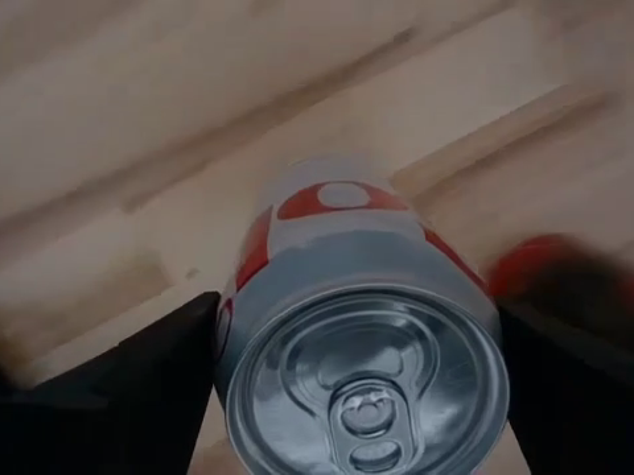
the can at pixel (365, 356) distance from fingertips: 25 mm
